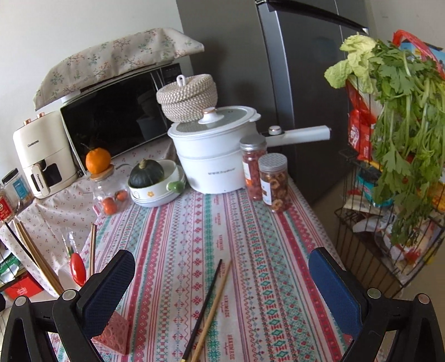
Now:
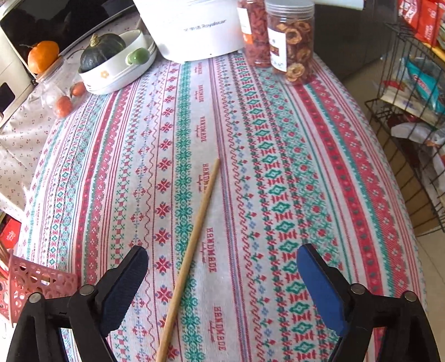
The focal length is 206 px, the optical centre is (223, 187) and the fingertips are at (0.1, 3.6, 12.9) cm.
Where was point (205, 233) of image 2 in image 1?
[223, 297]
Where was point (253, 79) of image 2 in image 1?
[252, 210]
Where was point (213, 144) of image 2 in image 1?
[227, 252]
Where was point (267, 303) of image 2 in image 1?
[258, 331]
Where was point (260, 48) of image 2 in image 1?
[256, 188]
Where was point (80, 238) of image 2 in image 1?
[134, 300]
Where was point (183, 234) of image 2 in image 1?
[210, 299]
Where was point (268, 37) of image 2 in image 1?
[260, 183]
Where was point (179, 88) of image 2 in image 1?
[204, 213]
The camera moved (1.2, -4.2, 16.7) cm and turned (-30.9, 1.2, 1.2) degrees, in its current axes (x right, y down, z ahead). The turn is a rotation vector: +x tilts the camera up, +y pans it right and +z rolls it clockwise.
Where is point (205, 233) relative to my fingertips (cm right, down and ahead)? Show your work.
Match in image 1: (223, 297)
Lens distortion: too large to triangulate
Depth by eye ≈ 18.6 cm
Right of the camera = (x - centre x) * depth / focal length = (205 - 223) * 18.6 / 206 = -1.6 cm
Down from the camera = (y - centre y) * depth / focal length = (233 - 187) * 18.6 / 206 = 4.2 cm
Offset = (right, down, depth) - fingertips = (-1.6, 4.2, 18.6) - (0.1, 3.6, 12.9) = (-1.7, 0.6, 5.7) cm
Between the fingers? no
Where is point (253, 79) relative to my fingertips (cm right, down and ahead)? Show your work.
Match in image 1: (252, 210)
Lens distortion: too large to triangulate
Depth by eye ≈ 27.0 cm
Right of the camera ≈ 4.4 cm
Down from the camera ≈ -15.7 cm
Offset = (right, down, depth) - fingertips = (4.4, -15.7, 27.0) - (0.1, 3.6, 12.9) = (4.3, -19.3, 14.1) cm
Between the fingers? no
